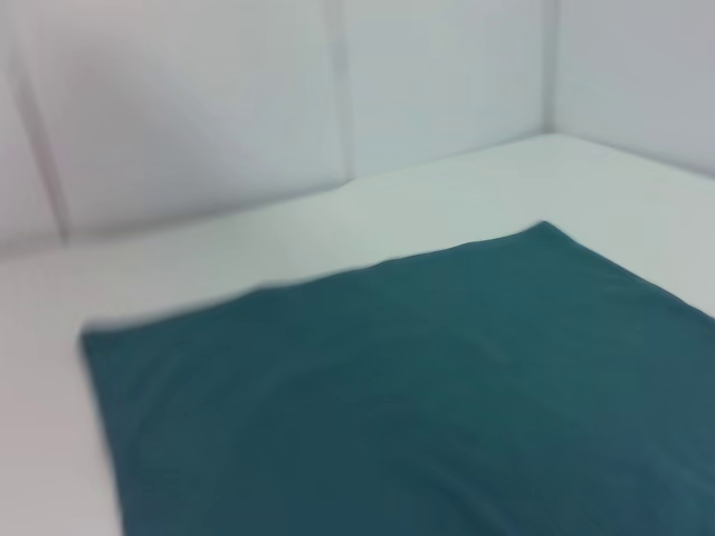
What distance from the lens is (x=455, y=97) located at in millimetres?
1005

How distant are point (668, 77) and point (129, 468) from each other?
0.834 meters

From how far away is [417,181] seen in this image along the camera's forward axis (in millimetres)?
963

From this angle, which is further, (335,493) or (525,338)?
(525,338)

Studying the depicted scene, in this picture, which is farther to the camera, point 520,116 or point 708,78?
point 520,116

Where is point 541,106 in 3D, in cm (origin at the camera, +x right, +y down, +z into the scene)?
(30.5, -26.5, 109.4)

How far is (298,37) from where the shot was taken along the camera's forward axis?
2.807ft

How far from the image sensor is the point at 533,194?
0.893 meters

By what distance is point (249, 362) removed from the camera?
1.898ft

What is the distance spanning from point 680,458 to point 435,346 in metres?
0.206

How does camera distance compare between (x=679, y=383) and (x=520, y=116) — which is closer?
(x=679, y=383)

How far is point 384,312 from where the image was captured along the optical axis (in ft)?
2.124

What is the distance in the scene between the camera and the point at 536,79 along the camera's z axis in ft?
3.502

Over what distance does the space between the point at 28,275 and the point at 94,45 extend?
10.43 inches

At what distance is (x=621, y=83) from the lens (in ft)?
3.245

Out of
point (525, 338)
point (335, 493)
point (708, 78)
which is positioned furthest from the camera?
point (708, 78)

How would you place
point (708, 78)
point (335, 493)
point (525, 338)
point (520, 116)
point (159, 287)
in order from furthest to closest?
1. point (520, 116)
2. point (708, 78)
3. point (159, 287)
4. point (525, 338)
5. point (335, 493)

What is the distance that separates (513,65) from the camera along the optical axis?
103.3 cm

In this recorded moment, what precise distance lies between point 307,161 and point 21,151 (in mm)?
350

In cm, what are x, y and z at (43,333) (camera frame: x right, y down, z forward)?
(-29.0, 5.8, 65.0)

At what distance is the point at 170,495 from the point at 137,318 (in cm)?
25.5

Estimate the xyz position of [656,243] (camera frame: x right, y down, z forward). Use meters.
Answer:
(0.331, -0.031, 0.742)

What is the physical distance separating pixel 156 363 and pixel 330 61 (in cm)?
48.4
